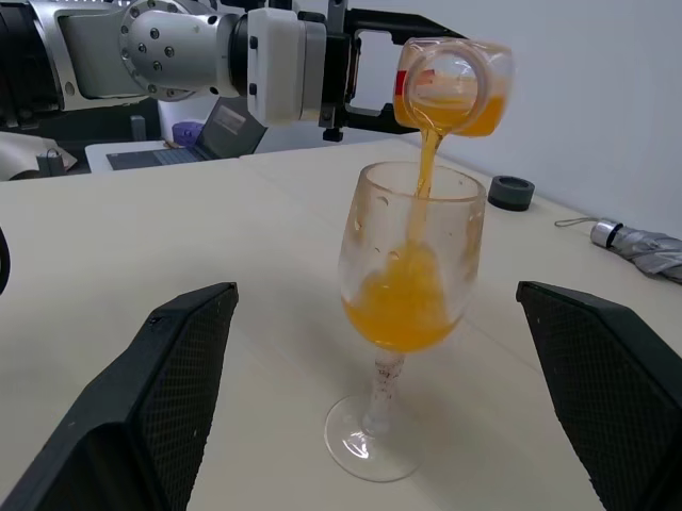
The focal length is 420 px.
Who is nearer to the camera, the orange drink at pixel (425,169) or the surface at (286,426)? the orange drink at pixel (425,169)
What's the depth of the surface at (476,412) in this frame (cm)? 29.5cm
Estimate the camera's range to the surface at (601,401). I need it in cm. 7.2cm
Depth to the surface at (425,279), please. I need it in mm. 192mm
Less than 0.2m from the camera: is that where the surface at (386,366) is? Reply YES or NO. NO
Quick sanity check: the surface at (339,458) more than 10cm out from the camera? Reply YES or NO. YES
